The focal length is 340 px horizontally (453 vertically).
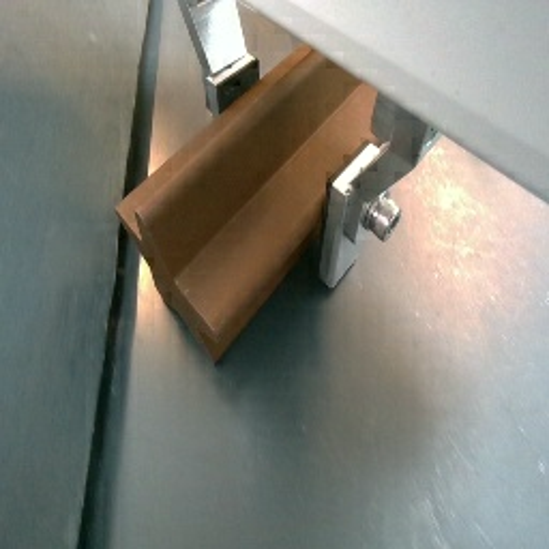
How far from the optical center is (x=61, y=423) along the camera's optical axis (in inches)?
3.98

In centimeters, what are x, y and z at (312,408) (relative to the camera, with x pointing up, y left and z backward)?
(-3.5, -1.5, -11.8)

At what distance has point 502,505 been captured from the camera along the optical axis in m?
0.103

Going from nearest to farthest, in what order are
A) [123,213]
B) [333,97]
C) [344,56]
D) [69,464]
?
[344,56]
[69,464]
[123,213]
[333,97]

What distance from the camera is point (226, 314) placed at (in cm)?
11.2

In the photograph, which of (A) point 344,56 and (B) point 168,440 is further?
(B) point 168,440

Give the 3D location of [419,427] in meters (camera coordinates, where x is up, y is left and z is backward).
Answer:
(-0.039, -0.052, -0.114)

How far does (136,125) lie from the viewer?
0.185 meters

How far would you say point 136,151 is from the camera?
0.176m

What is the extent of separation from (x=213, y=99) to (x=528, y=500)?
158 millimetres

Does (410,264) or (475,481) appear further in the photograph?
(410,264)

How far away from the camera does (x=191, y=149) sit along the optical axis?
4.68 inches

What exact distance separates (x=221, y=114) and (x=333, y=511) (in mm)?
114

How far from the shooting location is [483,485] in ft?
0.346

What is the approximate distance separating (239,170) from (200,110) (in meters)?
0.078

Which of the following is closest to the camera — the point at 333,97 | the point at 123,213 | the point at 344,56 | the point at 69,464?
the point at 344,56

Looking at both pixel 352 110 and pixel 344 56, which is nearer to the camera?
pixel 344 56

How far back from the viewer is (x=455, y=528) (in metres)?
0.101

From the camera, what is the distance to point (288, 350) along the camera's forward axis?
0.127m

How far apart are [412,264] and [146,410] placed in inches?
4.49

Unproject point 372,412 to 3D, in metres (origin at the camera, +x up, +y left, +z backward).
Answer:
(-0.036, -0.036, -0.116)

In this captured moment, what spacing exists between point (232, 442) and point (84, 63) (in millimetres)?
150

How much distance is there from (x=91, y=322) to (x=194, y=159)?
5.7 centimetres
